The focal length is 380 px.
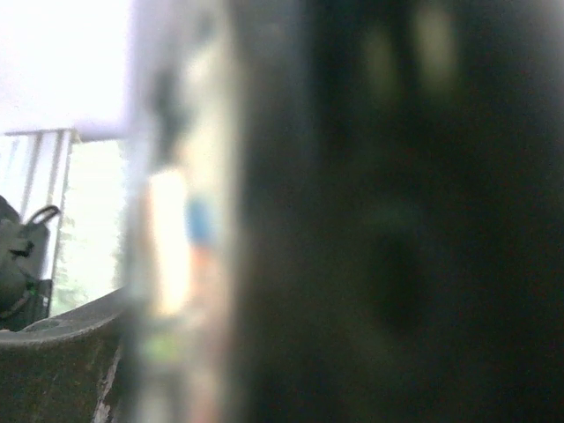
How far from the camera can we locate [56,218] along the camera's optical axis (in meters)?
0.508

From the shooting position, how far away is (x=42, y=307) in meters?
0.426

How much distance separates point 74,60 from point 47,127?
0.432ft

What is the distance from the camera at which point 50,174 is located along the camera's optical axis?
55.7cm

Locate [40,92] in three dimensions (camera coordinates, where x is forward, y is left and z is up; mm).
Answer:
(570, 356, 175)

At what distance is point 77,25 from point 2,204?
286 mm

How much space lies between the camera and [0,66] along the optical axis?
529mm

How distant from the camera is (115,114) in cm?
62.1

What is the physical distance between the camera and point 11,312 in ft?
1.326

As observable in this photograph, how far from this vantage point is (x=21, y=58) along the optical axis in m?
0.528

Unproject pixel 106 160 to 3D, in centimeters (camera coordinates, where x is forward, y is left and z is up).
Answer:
(58.6, 26.6, 7.7)

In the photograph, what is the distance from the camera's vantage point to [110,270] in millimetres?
466

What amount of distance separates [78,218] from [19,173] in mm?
129

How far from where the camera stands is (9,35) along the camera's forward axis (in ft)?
1.650

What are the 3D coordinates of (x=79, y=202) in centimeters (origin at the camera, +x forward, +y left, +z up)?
(53.1, 27.7, 1.3)
